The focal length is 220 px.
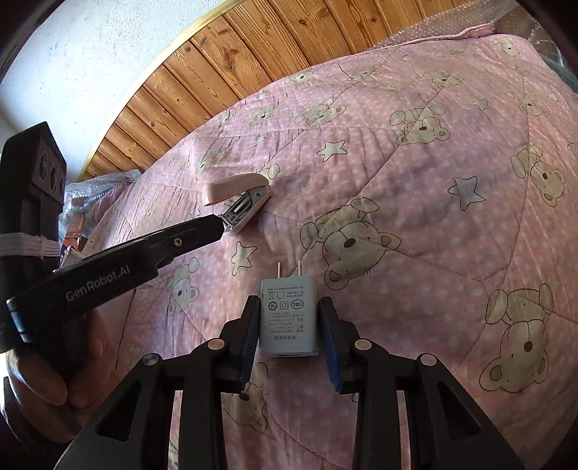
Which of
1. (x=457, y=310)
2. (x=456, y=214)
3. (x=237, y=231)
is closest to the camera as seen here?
(x=457, y=310)

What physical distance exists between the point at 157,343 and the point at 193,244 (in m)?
0.150

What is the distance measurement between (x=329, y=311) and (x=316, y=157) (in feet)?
0.485

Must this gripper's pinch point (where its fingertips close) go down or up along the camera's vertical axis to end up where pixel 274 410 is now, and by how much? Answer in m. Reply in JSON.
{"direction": "down", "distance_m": 0.062}

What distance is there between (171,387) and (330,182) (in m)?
0.171

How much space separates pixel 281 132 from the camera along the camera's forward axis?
0.842 feet

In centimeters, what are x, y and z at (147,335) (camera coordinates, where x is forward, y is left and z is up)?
(20.6, 16.5, -10.5)

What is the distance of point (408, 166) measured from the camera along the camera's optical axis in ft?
0.468

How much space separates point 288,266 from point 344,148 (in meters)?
0.119

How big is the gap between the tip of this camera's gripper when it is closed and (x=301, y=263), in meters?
0.032

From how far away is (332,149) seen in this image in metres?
0.192

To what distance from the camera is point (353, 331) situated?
9.0cm

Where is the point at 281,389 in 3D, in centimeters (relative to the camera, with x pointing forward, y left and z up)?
(11.0, 0.4, -8.4)

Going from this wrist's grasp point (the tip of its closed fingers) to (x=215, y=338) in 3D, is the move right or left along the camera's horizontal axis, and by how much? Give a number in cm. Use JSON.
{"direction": "left", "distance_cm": 3.1}

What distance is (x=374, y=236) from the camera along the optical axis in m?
0.131

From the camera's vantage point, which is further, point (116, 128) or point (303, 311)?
point (116, 128)

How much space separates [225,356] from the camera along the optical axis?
2.97 inches

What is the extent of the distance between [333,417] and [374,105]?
27.7 cm

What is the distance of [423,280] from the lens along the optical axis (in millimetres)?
104

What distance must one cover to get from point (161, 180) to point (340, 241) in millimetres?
464

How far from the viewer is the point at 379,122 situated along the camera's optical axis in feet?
0.594

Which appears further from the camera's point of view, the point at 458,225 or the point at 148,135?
the point at 148,135

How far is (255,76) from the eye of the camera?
0.381 m

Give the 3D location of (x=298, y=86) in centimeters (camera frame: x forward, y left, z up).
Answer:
(31.8, -1.6, 27.8)

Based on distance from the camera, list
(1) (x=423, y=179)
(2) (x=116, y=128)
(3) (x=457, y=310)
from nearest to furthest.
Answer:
(3) (x=457, y=310) → (1) (x=423, y=179) → (2) (x=116, y=128)

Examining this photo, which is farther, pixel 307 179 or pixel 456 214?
pixel 307 179

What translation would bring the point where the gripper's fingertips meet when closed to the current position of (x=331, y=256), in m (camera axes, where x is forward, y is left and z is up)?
(0.010, -0.026, 0.029)
